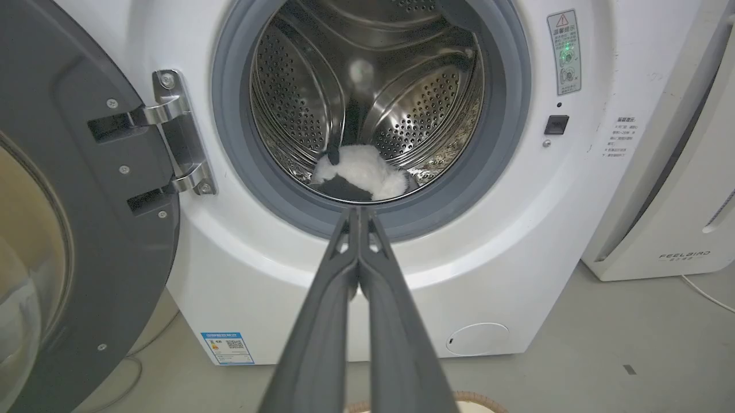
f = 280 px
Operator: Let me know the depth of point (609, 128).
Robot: approximately 298 mm
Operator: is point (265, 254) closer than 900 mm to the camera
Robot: yes
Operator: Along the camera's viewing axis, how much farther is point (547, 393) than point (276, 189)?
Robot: approximately 150 mm
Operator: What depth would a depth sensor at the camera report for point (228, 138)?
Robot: approximately 313 mm
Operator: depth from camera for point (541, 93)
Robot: approximately 297 mm
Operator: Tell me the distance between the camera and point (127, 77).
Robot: approximately 256 mm
